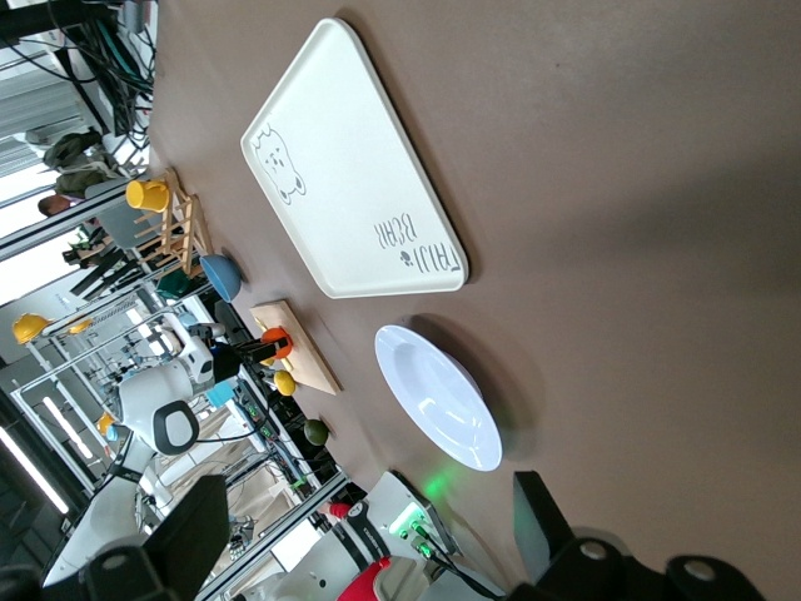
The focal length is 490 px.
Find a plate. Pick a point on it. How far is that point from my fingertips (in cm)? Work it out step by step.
Where the fingertips would meet: pixel (371, 479), depth ≈ 16.4 cm
Plate: pixel (432, 387), depth ≈ 65.1 cm
Ahead = object depth - fingertip depth = 65.1 - 16.4 = 48.7 cm
Right of the fingertips ≈ 5.0 cm
Down from the fingertips ≈ 5.4 cm
Total distance = √(ahead² + right² + down²) = √(48.7² + 5.0² + 5.4²) = 49.3 cm
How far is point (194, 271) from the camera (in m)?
1.365
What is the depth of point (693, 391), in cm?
32.9
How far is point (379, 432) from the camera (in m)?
1.023
